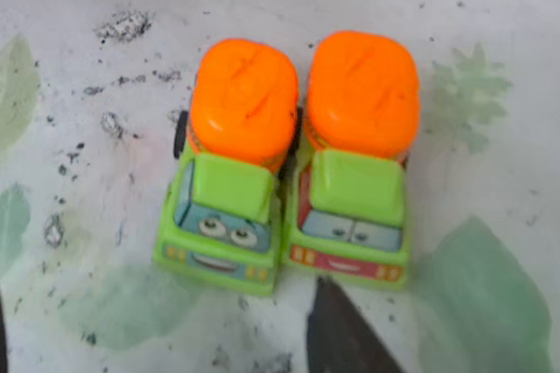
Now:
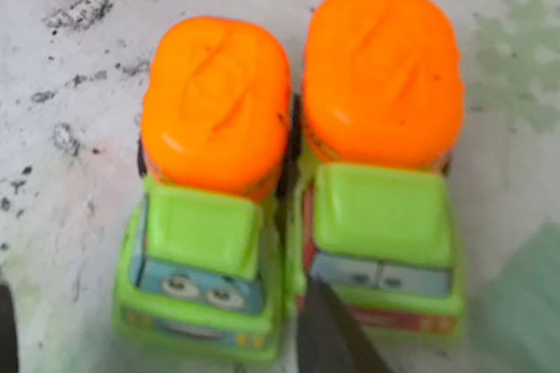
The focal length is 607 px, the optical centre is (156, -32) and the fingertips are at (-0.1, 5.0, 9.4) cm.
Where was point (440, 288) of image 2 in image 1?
[394, 242]
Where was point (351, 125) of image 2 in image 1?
[341, 123]
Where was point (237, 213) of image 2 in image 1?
[258, 177]
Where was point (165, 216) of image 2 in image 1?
[205, 174]
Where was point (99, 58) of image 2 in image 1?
[139, 65]
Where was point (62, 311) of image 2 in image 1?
[108, 251]
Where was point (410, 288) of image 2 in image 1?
[373, 242]
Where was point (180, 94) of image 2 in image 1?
[221, 90]
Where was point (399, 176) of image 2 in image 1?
[372, 161]
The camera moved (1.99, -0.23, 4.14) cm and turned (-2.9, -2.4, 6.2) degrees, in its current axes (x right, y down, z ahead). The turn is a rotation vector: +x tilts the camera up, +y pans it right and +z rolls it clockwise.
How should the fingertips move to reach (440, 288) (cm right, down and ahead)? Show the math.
Same point in image 1: (394, 242)
Lens distortion: small
Corrected for the turn = (394, 242) rotated by (2.9, 2.4, -6.2) degrees = (445, 182)
Disparity in y = 182 − 288 = -106 px
Pixels from centre = 182 − (-32) = 214 px
Depth = (focal length × move down − pixels from centre × move ahead) ÷ disparity = (607 × (-0.23) − 214 × 4.14) ÷ (-106) = (-139.61 − 885.96) ÷ (-106) = -1025.57 ÷ (-106) = 9.7 cm
Right of the camera ≈ 4.5 cm
Down from the camera ≈ 4.8 cm
From the fingertips = (right, down, depth) − fingertips = (4.5, 4.8, 9.7) − (-0.1, 5.0, 9.4) = (4.6, -0.2, 0.3) cm
Would closing now pinch that exact spot? maybe
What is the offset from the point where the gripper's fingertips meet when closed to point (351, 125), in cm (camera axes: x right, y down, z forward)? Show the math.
Same point in image 1: (341, 123)
Lens distortion: small, but non-square pixels can throw off triangulation
Depth ≈ 9.6 cm
Right of the camera ≈ 3.1 cm
Down from the camera ≈ 2.3 cm
From the fingertips = (right, down, depth) − fingertips = (3.1, 2.3, 9.6) − (-0.1, 5.0, 9.4) = (3.2, -2.7, 0.2) cm
Would closing now pinch that exact spot? no
